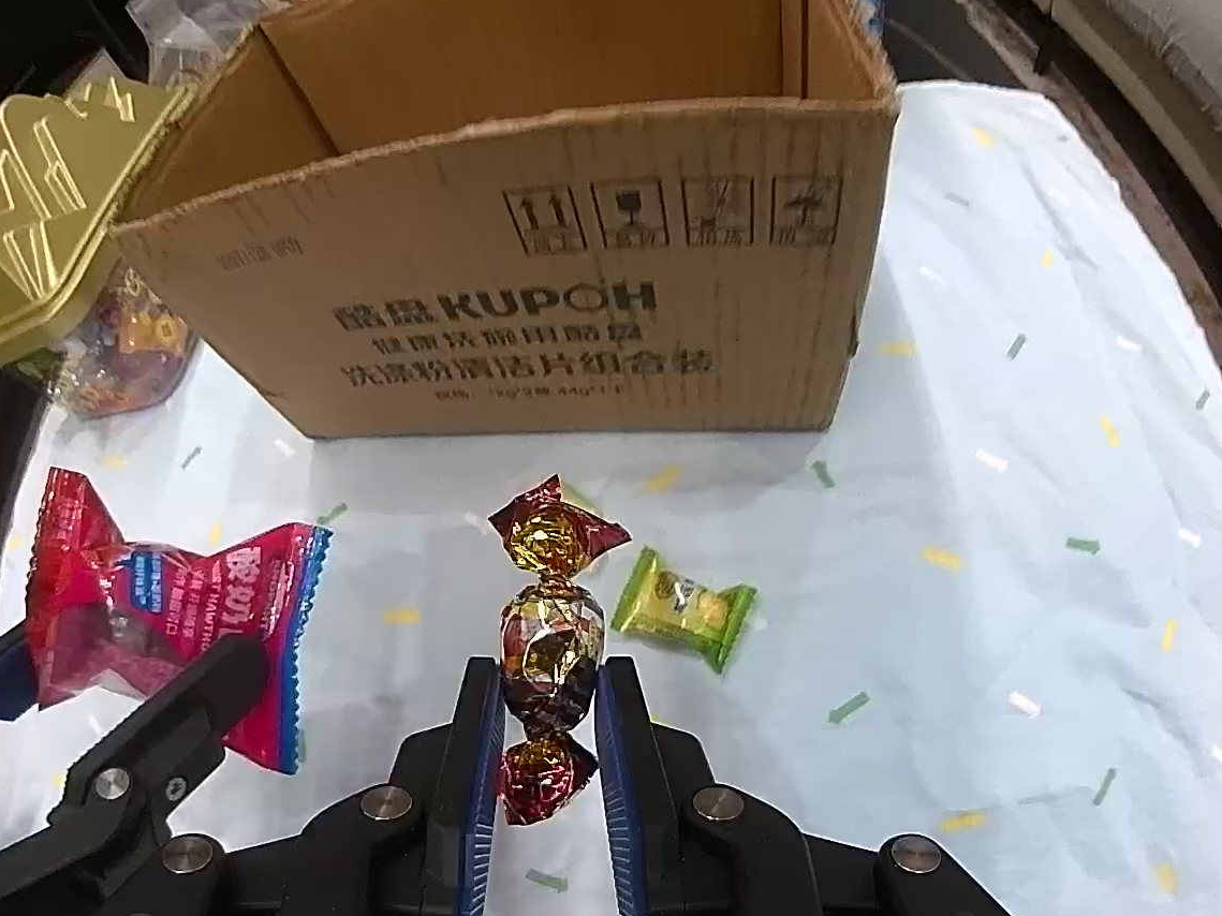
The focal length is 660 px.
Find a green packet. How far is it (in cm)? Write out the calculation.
Pixel: (660, 605)
Edge pixels: (626, 584), (740, 631)
Apparent size = sqrt((740 - 626)^2 + (631 - 584)^2) = 123 px
Actual size: about 4.3 cm
Distance from the camera = focal length * actual size / apparent size = 660 * 4.3 / 123 = 23.1 cm
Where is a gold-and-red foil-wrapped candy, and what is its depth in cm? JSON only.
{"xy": [553, 624], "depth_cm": 11.3}
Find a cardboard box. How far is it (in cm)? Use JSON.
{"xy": [577, 179], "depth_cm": 14.2}
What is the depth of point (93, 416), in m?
0.36
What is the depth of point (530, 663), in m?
0.11
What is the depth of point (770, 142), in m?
0.12
